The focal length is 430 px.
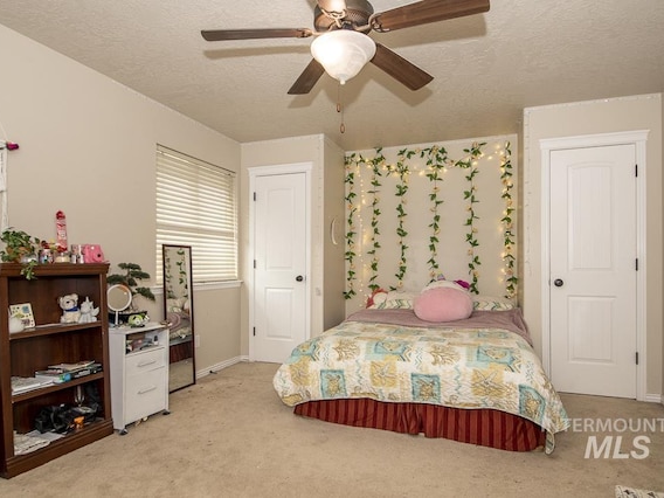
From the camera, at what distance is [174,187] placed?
13.2 feet

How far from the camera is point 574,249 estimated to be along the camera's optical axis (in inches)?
148

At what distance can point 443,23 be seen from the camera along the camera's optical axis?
2.53 metres

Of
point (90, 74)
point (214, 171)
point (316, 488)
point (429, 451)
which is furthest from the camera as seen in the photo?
point (214, 171)

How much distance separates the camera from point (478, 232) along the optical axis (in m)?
4.77

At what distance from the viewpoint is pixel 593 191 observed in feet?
12.1

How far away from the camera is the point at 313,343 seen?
3.16 m

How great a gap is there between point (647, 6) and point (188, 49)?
269 cm

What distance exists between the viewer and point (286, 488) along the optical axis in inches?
85.5

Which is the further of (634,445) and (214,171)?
(214,171)

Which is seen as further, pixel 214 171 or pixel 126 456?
pixel 214 171

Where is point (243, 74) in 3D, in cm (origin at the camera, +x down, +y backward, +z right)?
(-130, -317, -66)

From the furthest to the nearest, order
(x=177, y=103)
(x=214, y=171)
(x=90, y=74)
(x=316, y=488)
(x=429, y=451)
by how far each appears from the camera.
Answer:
(x=214, y=171)
(x=177, y=103)
(x=90, y=74)
(x=429, y=451)
(x=316, y=488)

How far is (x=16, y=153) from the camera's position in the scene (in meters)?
2.61

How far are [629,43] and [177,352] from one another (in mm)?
4095

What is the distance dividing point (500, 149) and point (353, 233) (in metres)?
1.91

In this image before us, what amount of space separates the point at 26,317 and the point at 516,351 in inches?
117

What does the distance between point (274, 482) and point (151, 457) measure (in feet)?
2.62

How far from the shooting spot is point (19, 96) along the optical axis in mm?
2633

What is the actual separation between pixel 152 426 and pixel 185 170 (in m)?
2.34

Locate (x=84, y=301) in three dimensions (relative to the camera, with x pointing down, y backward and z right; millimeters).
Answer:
(352, -2877, -1672)

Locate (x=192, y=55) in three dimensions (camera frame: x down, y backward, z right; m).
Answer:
(-1.31, -2.89, -0.95)
